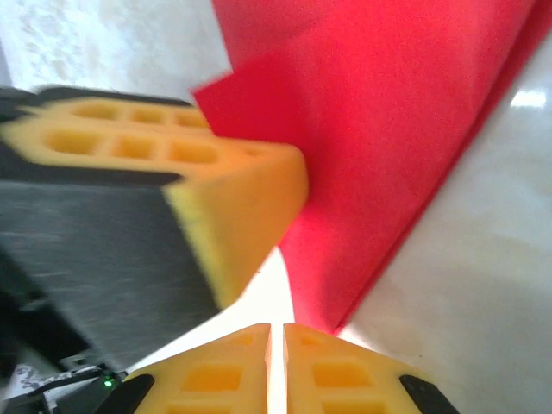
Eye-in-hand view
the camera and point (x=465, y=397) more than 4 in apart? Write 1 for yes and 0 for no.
0
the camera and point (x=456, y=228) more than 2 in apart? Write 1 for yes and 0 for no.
1
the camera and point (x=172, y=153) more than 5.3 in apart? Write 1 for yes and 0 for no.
0
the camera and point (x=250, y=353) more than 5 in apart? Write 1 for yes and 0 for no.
0
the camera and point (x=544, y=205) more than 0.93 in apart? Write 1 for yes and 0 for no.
1
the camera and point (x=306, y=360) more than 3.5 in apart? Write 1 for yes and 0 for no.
0
